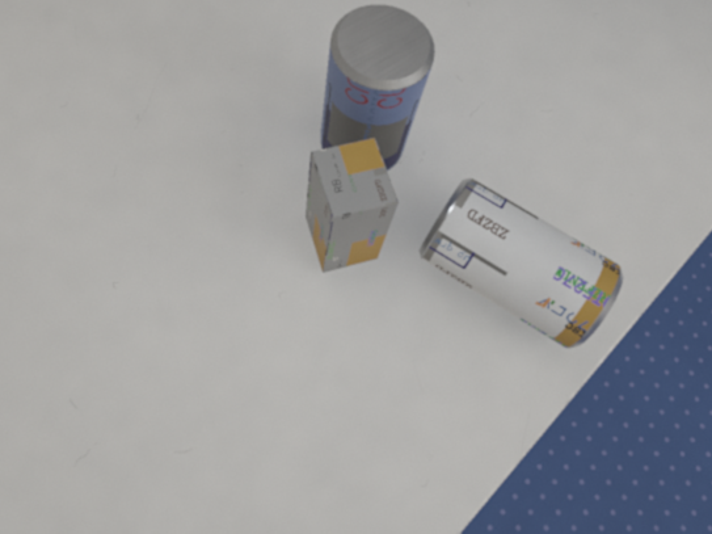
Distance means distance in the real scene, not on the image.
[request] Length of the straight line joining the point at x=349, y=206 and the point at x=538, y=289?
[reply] 5.3 inches
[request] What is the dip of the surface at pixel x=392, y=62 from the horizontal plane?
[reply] 0°
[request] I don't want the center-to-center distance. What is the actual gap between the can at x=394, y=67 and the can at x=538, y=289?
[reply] 2.0 inches
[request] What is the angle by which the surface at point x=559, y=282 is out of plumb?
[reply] 66°
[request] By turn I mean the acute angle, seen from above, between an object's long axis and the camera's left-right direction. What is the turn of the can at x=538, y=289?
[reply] 32°
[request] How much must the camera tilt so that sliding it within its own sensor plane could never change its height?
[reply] 21°
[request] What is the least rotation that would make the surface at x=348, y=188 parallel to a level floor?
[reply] 0°
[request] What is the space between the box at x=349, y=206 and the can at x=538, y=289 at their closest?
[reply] 1.0 inches
